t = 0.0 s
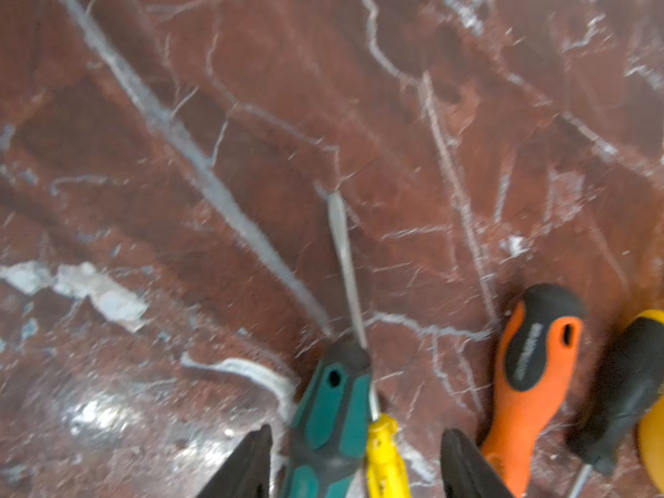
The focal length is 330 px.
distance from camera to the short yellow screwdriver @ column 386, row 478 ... 132 millimetres
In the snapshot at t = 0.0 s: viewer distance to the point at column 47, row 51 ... 123 millimetres
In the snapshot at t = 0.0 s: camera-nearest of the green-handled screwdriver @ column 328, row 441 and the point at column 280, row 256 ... The green-handled screwdriver @ column 328, row 441
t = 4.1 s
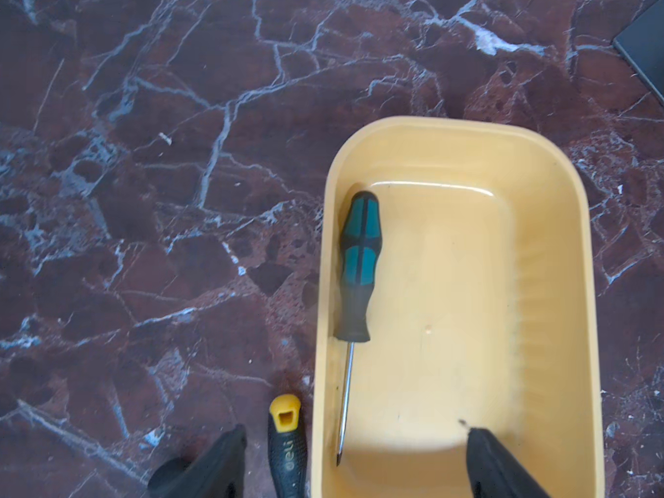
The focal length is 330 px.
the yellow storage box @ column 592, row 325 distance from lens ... 184 millimetres
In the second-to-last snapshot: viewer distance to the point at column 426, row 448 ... 153 millimetres
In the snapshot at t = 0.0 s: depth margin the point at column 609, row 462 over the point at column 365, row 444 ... 34 millimetres
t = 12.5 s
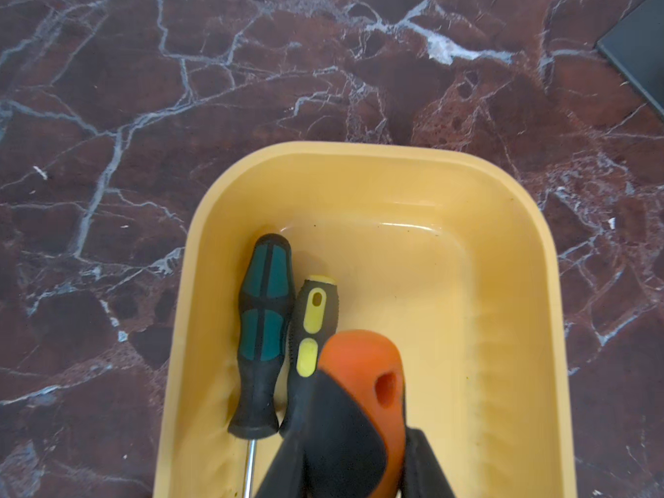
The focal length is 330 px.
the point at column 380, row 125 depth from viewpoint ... 230 millimetres
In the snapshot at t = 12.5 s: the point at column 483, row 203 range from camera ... 167 millimetres
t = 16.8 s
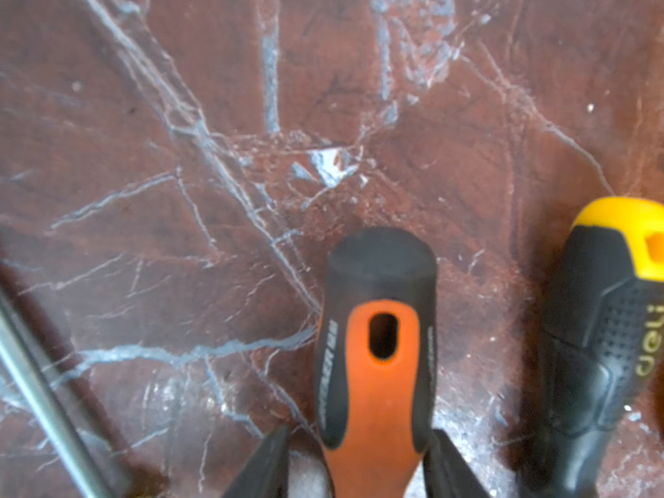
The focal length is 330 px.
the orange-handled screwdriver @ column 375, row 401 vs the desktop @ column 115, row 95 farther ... The desktop
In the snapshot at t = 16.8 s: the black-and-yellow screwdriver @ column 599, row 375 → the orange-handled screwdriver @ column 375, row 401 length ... 58 millimetres
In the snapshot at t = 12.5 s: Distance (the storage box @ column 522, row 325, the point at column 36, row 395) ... 267 millimetres
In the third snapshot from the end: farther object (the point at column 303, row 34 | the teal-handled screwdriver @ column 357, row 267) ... The point at column 303, row 34
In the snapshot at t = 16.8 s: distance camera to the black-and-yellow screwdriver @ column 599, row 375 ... 76 millimetres
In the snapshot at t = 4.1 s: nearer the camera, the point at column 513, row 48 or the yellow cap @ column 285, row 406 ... The yellow cap @ column 285, row 406
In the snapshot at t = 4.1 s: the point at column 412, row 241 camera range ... 253 millimetres
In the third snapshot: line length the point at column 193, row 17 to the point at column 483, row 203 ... 234 millimetres
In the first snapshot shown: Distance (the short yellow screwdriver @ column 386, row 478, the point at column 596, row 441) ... 115 millimetres
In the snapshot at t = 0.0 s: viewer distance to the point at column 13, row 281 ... 120 millimetres
